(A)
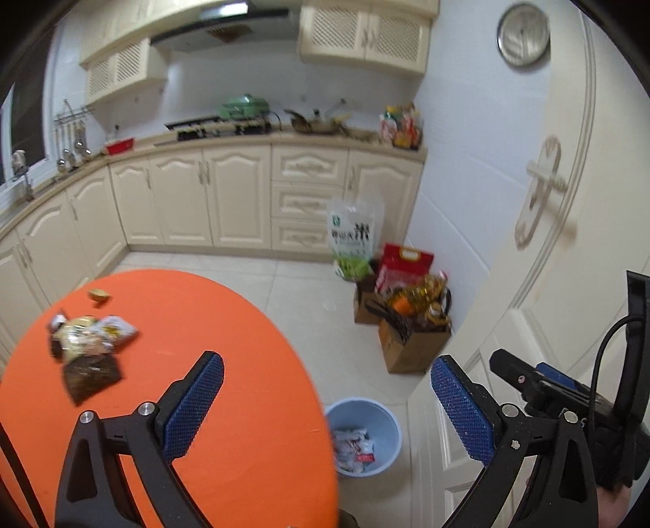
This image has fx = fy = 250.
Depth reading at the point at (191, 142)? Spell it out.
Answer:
one hundred twenty-two centimetres
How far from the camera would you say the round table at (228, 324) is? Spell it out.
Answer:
twenty-nine centimetres
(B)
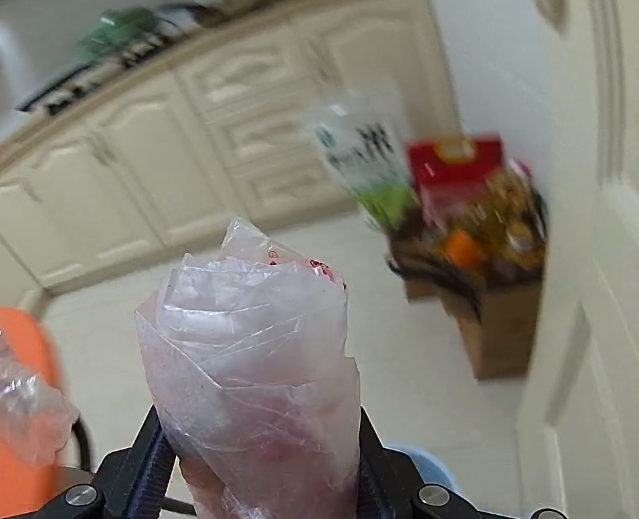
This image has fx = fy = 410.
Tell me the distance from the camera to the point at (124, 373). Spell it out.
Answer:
one hundred twenty-nine centimetres
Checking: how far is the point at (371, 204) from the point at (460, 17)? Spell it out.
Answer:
sixty-nine centimetres
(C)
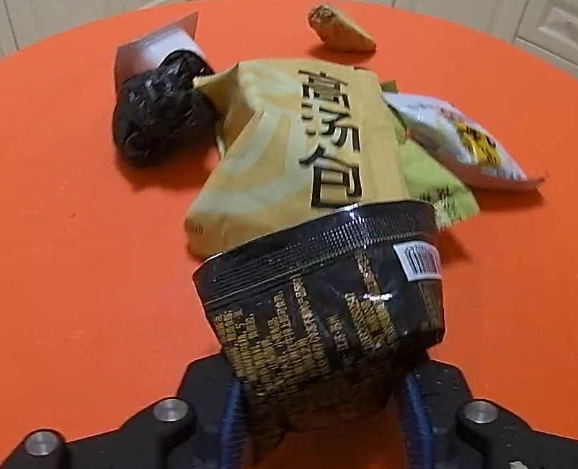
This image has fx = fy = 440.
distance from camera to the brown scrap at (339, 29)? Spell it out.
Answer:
twenty-five centimetres
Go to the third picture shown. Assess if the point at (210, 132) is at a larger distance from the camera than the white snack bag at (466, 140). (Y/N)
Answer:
Y
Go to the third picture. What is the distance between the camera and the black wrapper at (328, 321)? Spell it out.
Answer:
ten centimetres
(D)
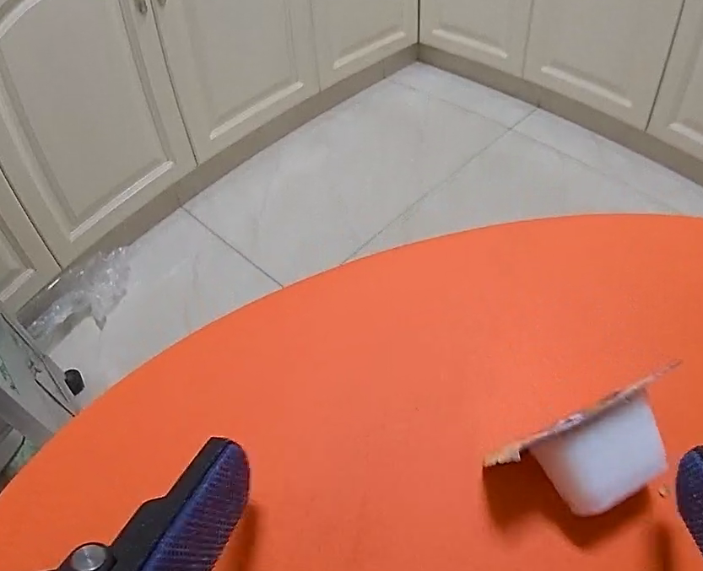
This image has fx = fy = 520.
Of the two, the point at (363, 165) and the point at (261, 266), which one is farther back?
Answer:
the point at (363, 165)
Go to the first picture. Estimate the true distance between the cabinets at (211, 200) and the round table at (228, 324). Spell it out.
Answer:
one hundred forty-four centimetres
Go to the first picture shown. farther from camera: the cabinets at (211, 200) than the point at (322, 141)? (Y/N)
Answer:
Y
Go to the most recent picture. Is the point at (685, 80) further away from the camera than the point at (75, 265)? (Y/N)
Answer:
N
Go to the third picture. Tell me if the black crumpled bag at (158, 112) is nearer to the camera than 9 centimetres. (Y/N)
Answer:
N
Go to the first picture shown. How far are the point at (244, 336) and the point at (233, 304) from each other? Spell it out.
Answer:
six centimetres
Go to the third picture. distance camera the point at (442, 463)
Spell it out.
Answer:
eight centimetres
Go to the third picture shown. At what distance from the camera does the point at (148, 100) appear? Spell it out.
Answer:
nineteen centimetres
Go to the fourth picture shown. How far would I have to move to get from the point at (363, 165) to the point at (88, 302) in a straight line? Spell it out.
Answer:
seventy-eight centimetres
